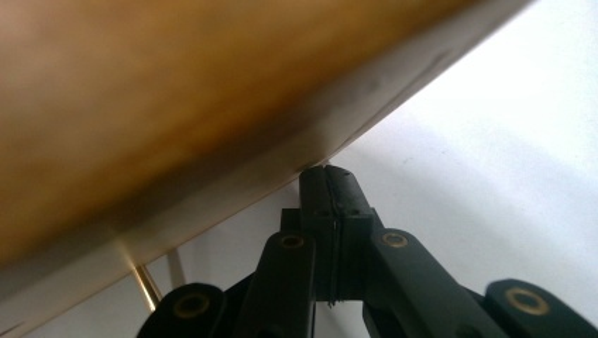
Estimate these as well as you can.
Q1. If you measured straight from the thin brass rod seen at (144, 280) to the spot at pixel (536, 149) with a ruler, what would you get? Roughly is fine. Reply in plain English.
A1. Between the thin brass rod seen at (144, 280) and the spot at pixel (536, 149), the distance is 170 mm.

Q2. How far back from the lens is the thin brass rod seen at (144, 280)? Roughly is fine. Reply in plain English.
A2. From where the picture was taken, the thin brass rod seen at (144, 280) is about 126 mm away.

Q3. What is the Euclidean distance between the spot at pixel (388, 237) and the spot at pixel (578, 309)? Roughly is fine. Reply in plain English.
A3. Between the spot at pixel (388, 237) and the spot at pixel (578, 309), the distance is 83 mm.

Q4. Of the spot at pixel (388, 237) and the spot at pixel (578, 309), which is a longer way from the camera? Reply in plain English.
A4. Seen from the camera, of the spot at pixel (388, 237) and the spot at pixel (578, 309) the further one is the spot at pixel (578, 309).

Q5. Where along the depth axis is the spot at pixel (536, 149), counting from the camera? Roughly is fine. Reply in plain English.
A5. The spot at pixel (536, 149) lies at roughly 125 mm from the camera.

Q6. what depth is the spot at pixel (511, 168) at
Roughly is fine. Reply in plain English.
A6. The spot at pixel (511, 168) sits 123 mm from the camera.

